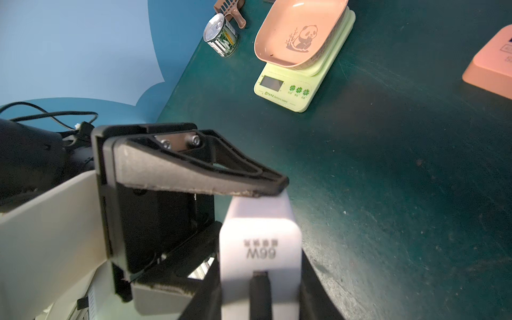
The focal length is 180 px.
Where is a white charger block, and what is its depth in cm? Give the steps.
Position in the image: (260, 237)
Opposite edges: (219, 255), (301, 255)
Size in pixels = 301 - 219 = 82 px
True size ≈ 3.0 cm
Depth = focal length * true size / size in pixels = 180 * 3.0 / 82 = 6.6 cm
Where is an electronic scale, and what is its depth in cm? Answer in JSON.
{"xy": [287, 87], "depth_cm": 33.9}
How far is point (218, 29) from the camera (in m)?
0.46
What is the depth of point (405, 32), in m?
0.26
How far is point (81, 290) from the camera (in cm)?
58.7
